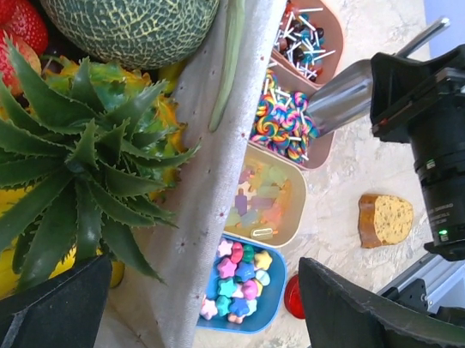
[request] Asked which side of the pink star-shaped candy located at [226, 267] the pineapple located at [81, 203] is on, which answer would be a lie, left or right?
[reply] Right
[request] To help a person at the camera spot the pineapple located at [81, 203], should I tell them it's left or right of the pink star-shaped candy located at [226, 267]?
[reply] Left
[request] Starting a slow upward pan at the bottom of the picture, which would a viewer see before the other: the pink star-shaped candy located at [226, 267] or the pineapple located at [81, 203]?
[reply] The pink star-shaped candy
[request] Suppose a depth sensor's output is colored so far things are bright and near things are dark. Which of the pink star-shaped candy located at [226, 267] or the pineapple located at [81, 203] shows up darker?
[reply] The pineapple
